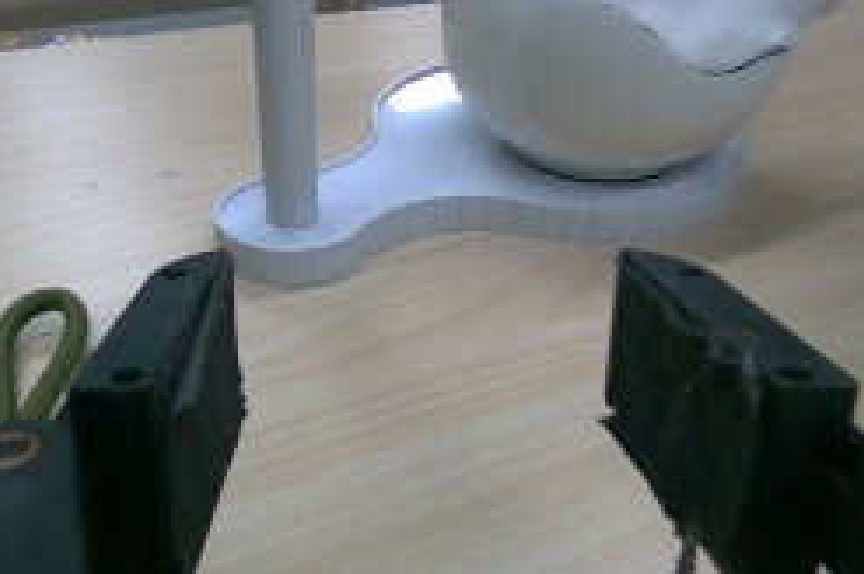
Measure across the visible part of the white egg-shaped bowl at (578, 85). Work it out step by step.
Physical size ≈ 11.5 cm
Edge pixels: (446, 5), (724, 138)
Size in the image = √((724 - 446)² + (138 - 5)²) = 308 px
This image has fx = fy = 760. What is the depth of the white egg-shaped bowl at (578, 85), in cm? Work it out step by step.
Depth = focal length × physical size / size in the image = 760 × 11.5 / 308 = 28.4 cm
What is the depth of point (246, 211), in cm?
28.5
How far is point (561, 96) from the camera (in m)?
0.27
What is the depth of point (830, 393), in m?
0.07
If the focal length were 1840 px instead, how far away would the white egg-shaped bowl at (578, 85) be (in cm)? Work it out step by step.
Depth = focal length × physical size / size in the image = 1840 × 11.5 / 308 = 68.7 cm
